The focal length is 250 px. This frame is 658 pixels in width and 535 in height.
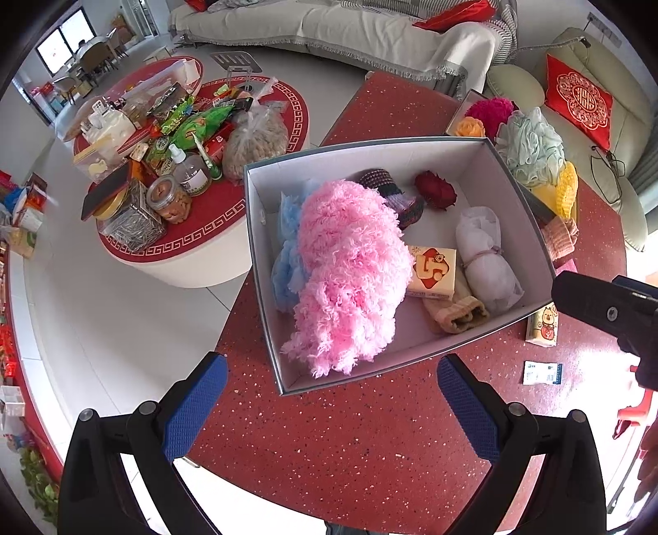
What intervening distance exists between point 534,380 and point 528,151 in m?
0.330

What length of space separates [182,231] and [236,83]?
595 millimetres

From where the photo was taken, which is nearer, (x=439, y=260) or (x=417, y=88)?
(x=439, y=260)

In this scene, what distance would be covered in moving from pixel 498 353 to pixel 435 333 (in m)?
0.102

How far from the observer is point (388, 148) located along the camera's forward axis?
237 mm

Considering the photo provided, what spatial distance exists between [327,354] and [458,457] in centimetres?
24.9

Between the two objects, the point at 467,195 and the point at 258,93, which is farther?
the point at 258,93

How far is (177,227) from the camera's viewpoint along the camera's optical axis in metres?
0.530

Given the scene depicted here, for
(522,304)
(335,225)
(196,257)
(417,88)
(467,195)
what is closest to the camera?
(335,225)

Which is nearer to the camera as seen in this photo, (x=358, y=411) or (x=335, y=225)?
(x=335, y=225)

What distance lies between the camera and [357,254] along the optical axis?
0.165m

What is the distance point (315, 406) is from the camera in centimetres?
25.4

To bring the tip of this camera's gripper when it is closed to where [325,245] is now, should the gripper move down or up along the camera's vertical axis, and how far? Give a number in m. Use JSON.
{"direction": "up", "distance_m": 0.062}

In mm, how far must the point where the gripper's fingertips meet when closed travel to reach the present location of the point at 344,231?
88

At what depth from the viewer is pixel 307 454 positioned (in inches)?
9.35

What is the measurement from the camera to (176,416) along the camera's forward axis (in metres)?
0.063

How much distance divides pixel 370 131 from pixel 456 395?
39.5cm

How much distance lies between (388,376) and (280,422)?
13.1cm

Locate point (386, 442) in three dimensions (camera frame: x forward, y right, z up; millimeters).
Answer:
(242, 63, -185)

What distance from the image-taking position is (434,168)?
0.936 feet

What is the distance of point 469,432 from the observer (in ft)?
0.232

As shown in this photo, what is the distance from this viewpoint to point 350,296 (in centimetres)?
15.7

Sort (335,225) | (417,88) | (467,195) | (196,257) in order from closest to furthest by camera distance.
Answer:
(335,225)
(467,195)
(417,88)
(196,257)

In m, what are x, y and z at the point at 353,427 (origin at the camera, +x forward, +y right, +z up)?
(0.248, 0.024, -0.163)

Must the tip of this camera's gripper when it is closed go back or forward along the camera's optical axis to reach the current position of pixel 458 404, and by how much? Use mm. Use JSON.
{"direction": "back", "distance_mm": 47}

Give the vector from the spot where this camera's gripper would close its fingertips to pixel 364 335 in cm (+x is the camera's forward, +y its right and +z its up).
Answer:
(2.6, 2.1, 0.0)

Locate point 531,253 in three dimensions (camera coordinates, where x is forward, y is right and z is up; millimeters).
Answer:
(217, 223, 30)
